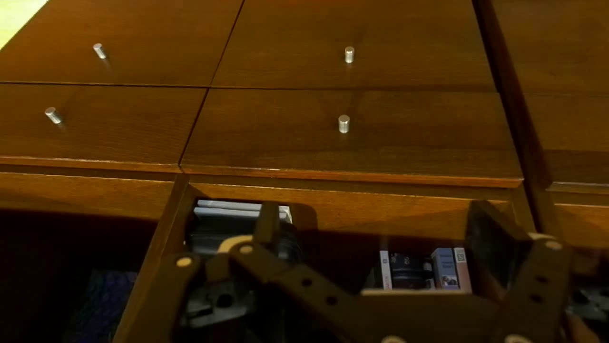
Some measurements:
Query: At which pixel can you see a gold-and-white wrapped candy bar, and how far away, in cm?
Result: I'd need a view that shows the gold-and-white wrapped candy bar, and this one doesn't.
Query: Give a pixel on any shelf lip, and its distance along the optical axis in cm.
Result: column 380, row 202, 37.2cm
